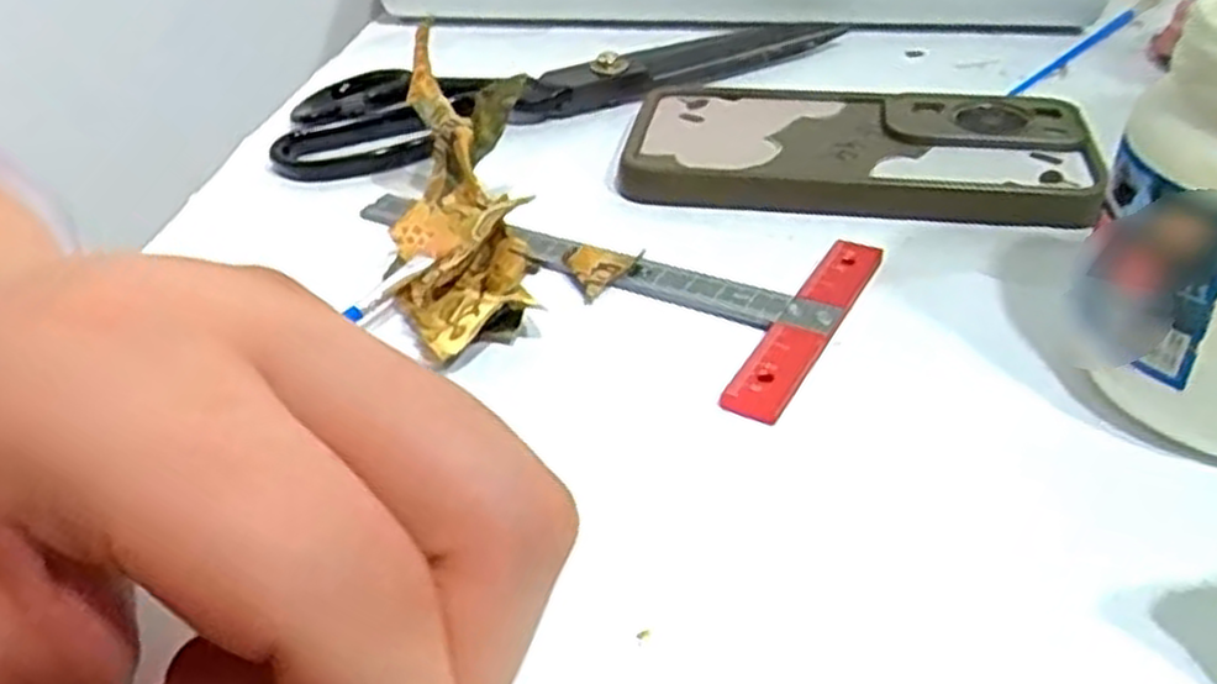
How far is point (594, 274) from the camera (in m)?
0.30
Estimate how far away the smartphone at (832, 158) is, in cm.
35.1
